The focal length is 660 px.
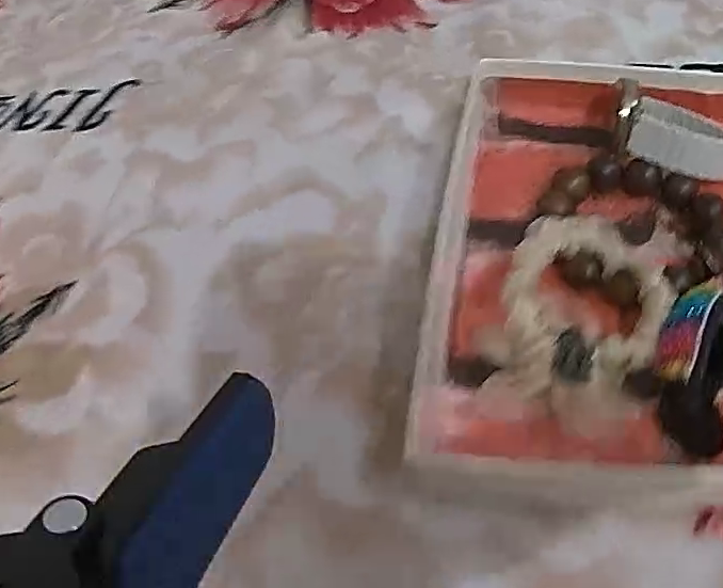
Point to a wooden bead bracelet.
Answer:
[647, 183]

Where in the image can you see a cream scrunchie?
(541,284)

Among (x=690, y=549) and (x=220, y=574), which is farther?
(x=220, y=574)

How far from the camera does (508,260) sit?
0.958ft

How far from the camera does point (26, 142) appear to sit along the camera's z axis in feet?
1.381

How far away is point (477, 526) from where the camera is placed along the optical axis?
22.0 centimetres

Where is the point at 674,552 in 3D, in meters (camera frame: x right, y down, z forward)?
(0.102, 0.094, 0.200)

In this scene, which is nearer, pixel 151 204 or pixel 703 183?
pixel 703 183

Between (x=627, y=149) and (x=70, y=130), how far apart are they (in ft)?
1.189

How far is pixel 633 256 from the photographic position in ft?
0.806

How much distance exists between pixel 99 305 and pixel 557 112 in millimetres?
269

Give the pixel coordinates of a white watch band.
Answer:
(685, 145)

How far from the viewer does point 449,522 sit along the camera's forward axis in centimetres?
22.2

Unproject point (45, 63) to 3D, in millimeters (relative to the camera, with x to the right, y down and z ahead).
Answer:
(-286, -180, 502)

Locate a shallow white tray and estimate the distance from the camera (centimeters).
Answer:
(434, 284), 25.0 centimeters

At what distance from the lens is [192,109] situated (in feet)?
1.352

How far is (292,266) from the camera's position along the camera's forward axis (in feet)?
1.015

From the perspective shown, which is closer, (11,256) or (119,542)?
(119,542)

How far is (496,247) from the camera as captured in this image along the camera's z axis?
0.299 metres

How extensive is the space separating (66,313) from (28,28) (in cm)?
41.5

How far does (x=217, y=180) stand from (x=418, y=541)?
8.90 inches
